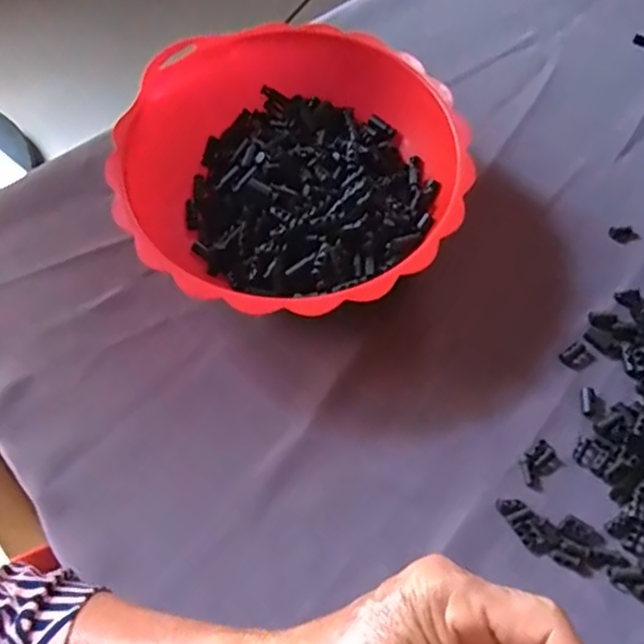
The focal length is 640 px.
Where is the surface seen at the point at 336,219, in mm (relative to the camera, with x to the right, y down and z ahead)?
(10, -68, 422)

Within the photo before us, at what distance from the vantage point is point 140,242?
0.405 meters

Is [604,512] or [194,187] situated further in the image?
[194,187]

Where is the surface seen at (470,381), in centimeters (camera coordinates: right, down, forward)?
(10.3, 4.1, 44.0)

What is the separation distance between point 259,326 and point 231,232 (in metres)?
0.070

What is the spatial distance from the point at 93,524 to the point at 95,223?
226 millimetres

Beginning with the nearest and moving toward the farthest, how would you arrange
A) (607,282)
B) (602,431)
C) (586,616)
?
(586,616), (602,431), (607,282)

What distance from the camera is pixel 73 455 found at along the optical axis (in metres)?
0.419

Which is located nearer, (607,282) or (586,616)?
(586,616)

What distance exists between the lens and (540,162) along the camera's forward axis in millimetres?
520

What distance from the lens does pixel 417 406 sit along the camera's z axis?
435 mm

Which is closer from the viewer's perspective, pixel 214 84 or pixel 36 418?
pixel 36 418

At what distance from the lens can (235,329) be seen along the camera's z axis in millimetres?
453

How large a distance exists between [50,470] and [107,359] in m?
0.083

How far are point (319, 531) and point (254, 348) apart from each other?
0.131m

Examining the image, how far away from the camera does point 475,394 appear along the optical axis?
437 mm

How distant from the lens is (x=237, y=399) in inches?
17.22

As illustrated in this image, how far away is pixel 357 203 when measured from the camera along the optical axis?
1.408ft

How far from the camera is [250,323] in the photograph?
17.81 inches

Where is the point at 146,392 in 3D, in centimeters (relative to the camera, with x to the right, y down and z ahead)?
(-12.2, 4.9, 44.1)

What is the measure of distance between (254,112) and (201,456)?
0.274 meters

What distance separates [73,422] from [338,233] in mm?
219

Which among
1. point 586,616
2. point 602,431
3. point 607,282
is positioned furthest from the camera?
point 607,282
